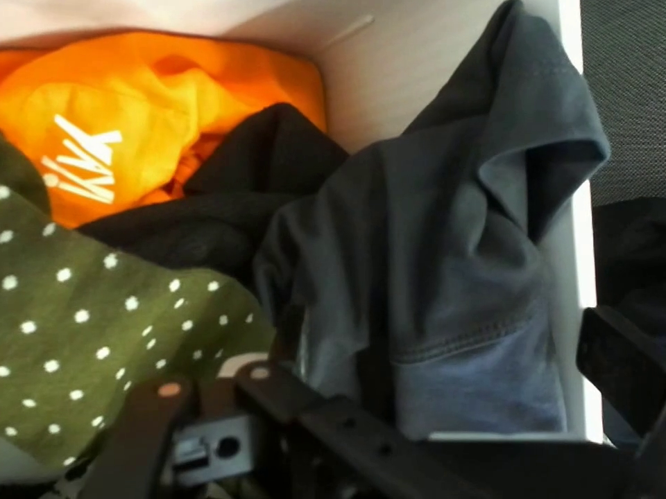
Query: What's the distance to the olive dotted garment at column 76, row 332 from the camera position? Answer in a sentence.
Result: The olive dotted garment at column 76, row 332 sits 15.7 cm from the camera.
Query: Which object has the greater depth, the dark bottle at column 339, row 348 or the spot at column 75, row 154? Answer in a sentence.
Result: I don't see any dark bottle in this image.
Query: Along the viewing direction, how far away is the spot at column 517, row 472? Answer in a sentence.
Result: The depth at the spot at column 517, row 472 is 8.6 cm.
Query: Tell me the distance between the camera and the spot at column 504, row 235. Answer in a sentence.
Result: From the viewpoint of this photo, the spot at column 504, row 235 is 14.2 cm away.
